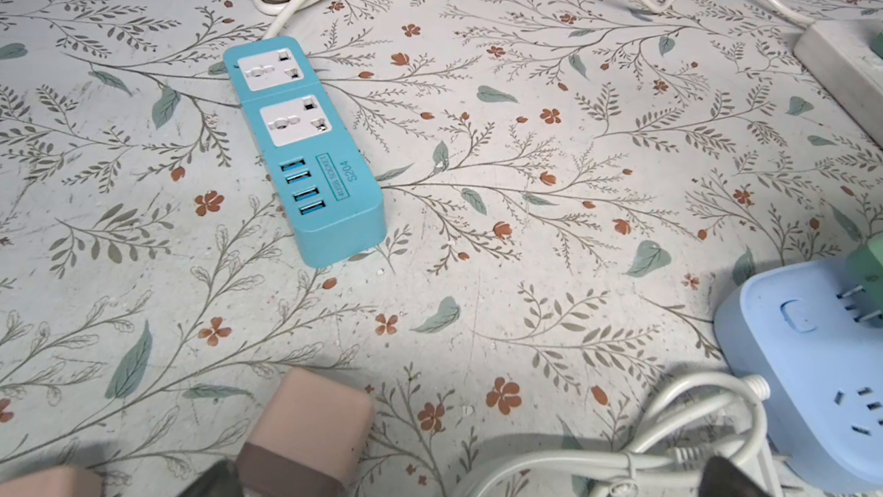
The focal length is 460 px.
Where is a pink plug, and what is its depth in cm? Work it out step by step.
Location: (302, 436)
Endpoints: (243, 447), (347, 485)
Apparent span = sqrt((347 - 243)**2 + (485 - 447)**2) = 111 px
True span ~ 4.3 cm
Distance = focal length * true span / apparent span = 460 * 4.3 / 111 = 17.8 cm
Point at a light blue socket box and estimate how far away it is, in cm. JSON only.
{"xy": [862, 416], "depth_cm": 20.5}
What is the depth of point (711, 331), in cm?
25.5
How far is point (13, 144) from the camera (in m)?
0.28
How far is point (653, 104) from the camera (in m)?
0.37
